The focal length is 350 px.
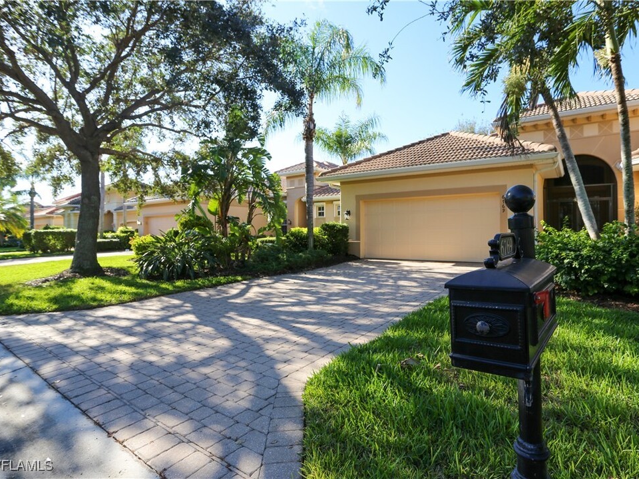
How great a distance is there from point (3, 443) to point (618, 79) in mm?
9396

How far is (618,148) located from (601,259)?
38.0 ft

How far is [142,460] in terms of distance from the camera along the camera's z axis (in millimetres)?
2283

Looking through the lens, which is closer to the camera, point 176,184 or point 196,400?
point 196,400

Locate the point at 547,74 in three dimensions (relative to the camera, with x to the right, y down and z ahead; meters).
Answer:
(4.04, -2.93, 5.96)

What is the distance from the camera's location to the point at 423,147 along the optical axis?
13.9 m

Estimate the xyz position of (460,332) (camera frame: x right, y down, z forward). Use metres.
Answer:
(0.55, 0.36, 1.32)

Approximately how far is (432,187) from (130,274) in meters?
10.2

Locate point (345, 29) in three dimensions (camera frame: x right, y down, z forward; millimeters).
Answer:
(916, -7223, 11868)

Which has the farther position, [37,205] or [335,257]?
[37,205]

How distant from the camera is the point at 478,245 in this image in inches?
451

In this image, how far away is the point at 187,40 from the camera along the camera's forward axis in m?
8.72

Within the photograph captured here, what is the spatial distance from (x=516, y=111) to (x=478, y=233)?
5180 millimetres

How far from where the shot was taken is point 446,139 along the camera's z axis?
14.2 meters

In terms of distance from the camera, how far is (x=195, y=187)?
10728mm

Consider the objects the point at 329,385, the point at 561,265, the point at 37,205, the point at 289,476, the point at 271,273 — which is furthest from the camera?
the point at 37,205

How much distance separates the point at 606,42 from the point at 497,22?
2.21m

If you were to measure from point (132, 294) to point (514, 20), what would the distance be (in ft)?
28.5

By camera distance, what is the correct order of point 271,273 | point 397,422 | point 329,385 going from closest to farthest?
point 397,422 < point 329,385 < point 271,273

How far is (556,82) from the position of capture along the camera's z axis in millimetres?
6164

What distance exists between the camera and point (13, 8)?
7.12 meters

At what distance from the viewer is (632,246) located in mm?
5288

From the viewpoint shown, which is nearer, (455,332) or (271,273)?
(455,332)
